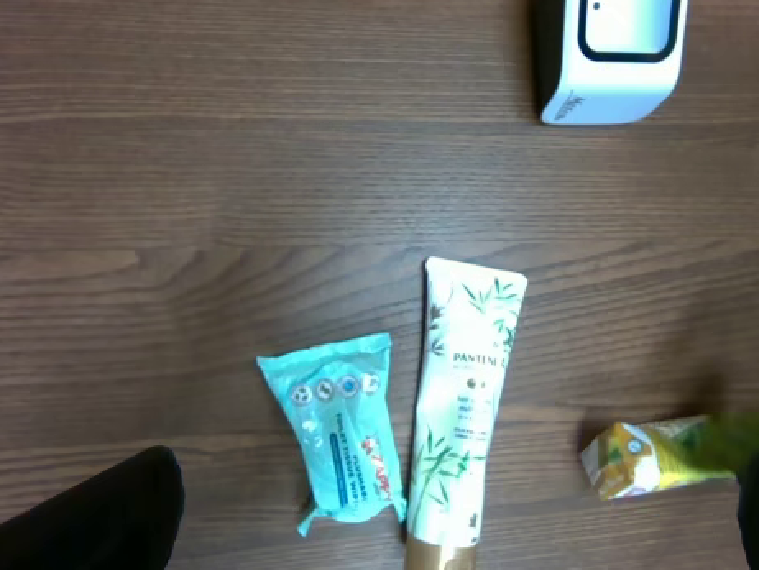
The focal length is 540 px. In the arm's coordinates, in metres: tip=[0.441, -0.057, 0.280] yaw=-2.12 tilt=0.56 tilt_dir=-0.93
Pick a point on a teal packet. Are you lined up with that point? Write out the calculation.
Teal packet: pixel (327, 378)
Going straight down, the gripper lands at: (358, 362)
Offset right in the picture ~ -0.020 m
Offset up in the picture ~ -0.010 m
Picture right, in the arm's axes = (cos(yaw), sin(yaw)) = (cos(-2.12), sin(-2.12)) = (-0.522, -0.853)
Picture up, in the arm's axes = (-sin(yaw), cos(yaw)) = (0.853, -0.522)
Move = offset right * picture right + offset up * picture up = -0.020 * (-0.522, -0.853) + (-0.010) * (0.853, -0.522) = (0.002, 0.022) m
Target = tip + move = (0.441, -0.057) + (0.002, 0.022) = (0.443, -0.035) m
Distance to move = sqrt(0.002**2 + 0.022**2) = 0.022 m
Lined up (within 0.02 m)? 0.022 >= 0.02, so no
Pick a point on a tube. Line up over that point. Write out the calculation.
Tube: pixel (473, 293)
Going straight down, the gripper lands at: (358, 362)
Offset right in the picture ~ 0.078 m
Offset up in the picture ~ 0.048 m
Picture right, in the arm's axes = (cos(yaw), sin(yaw)) = (cos(-2.12), sin(-2.12)) = (-0.522, -0.853)
Picture up, in the arm's axes = (-sin(yaw), cos(yaw)) = (0.853, -0.522)
Move = offset right * picture right + offset up * picture up = 0.078 * (-0.522, -0.853) + 0.048 * (0.853, -0.522) = (0.000, -0.092) m
Target = tip + move = (0.441, -0.057) + (0.000, -0.092) = (0.441, -0.149) m
Distance to move = sqrt(0.000**2 + (-0.092)**2) = 0.092 m
Already lined up (within 0.02 m)? 0.092 >= 0.02, so no
